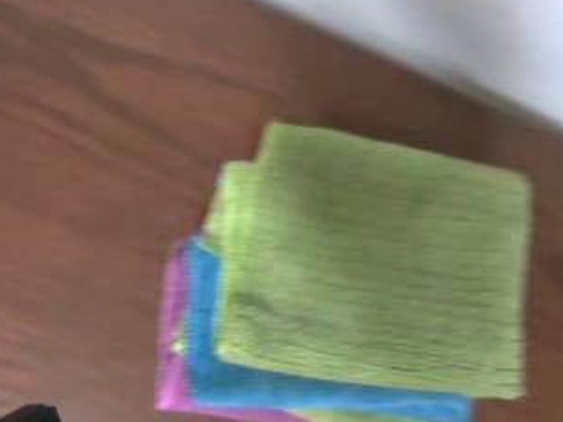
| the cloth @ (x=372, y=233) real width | 16 centimeters. |
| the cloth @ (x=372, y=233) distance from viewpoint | 30 centimeters. |
